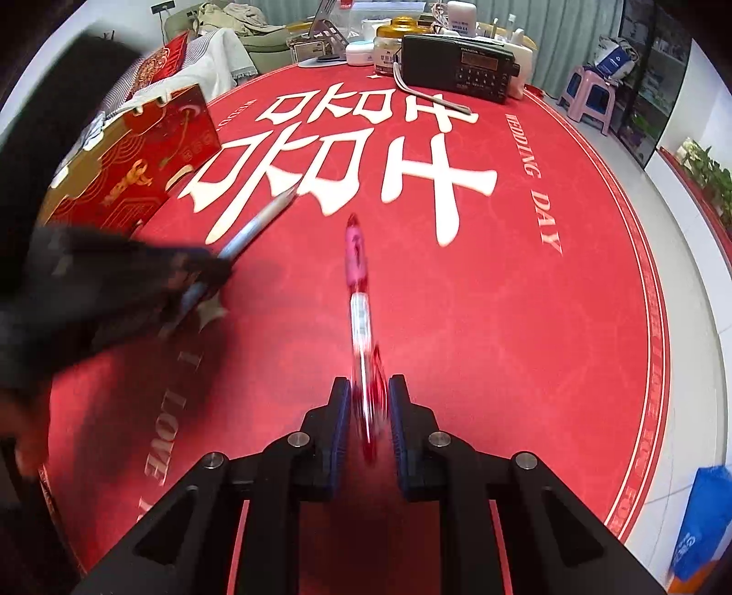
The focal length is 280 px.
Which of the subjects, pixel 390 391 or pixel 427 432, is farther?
pixel 390 391

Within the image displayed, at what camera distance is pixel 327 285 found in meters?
0.156

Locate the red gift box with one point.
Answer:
(137, 170)

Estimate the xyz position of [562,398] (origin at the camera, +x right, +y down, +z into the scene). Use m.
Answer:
(0.103, 0.046, 0.119)

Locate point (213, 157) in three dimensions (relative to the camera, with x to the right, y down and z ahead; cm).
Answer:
(-17.1, -17.0, 24.1)

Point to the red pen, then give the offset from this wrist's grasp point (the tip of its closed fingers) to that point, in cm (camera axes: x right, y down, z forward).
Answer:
(359,293), offset (-0.6, -4.7, 2.1)

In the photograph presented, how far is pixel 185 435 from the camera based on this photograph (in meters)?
0.118

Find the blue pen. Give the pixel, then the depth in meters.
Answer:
(261, 220), 0.177 meters

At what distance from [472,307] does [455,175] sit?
121 mm

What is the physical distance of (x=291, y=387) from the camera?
0.130m

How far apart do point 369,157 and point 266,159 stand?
9.8 centimetres

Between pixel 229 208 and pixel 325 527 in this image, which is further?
pixel 229 208

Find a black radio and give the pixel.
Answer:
[462, 69]

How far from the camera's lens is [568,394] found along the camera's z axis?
12.0 centimetres

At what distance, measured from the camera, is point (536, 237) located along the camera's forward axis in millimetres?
168

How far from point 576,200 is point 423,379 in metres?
0.220

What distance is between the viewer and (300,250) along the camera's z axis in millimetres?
168

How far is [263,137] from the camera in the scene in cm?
25.0

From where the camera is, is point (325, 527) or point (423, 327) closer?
point (325, 527)

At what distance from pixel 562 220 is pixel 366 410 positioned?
0.203m

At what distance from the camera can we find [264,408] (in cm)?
12.5
